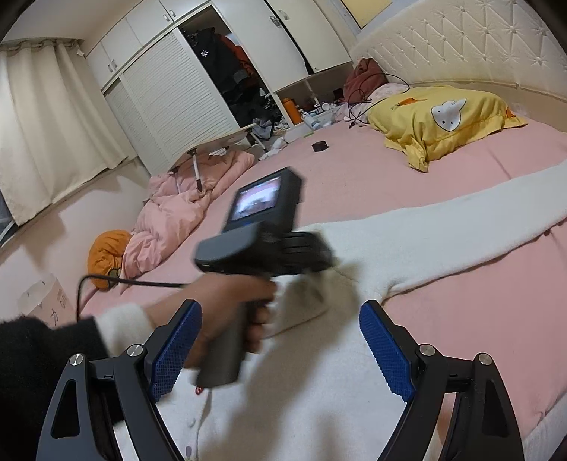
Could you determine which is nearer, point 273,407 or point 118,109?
point 273,407

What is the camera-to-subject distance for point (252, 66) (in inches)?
54.90

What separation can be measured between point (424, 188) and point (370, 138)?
1.546 ft

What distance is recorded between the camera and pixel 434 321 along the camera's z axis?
6.99 inches

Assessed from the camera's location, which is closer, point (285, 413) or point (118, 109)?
point (285, 413)

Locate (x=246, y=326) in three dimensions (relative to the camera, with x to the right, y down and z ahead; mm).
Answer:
(-27, 69, 154)

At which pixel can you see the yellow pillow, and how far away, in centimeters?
(441, 118), 38.4 centimeters

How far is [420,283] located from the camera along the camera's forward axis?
0.715ft

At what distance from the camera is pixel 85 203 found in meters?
1.081

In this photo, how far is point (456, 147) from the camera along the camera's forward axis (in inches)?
15.54

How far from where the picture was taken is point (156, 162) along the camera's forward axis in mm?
1705

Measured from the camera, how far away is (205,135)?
5.244 ft

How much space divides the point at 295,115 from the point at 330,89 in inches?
17.13

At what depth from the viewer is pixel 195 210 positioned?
3.022 feet

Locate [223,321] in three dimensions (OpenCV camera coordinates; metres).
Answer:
(-0.044, 0.066, 0.153)

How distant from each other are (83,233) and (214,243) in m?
1.441

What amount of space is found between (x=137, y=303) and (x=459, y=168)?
2.972 ft

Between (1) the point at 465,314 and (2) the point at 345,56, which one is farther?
(2) the point at 345,56
